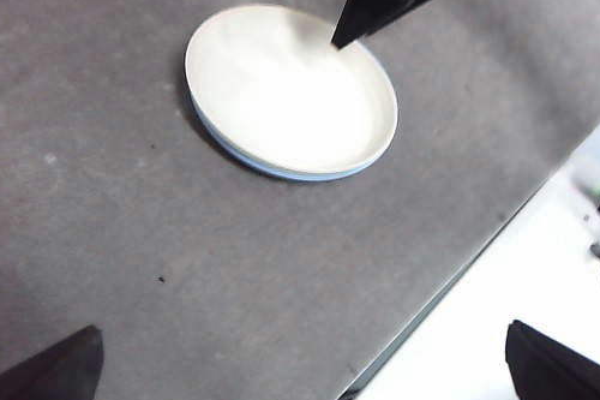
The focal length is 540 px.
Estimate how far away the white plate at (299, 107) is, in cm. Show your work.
Physical span ≈ 20.1 cm
Edge pixels: (186, 59), (394, 129)
Span in pixels = √((394 - 186)² + (129 - 59)²) = 219 px
Distance = focal length · physical span / span in pixels = 540 · 20.1 / 219 = 49.6 cm
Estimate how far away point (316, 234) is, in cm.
46.5
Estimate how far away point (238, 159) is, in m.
0.48
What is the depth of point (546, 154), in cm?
58.5
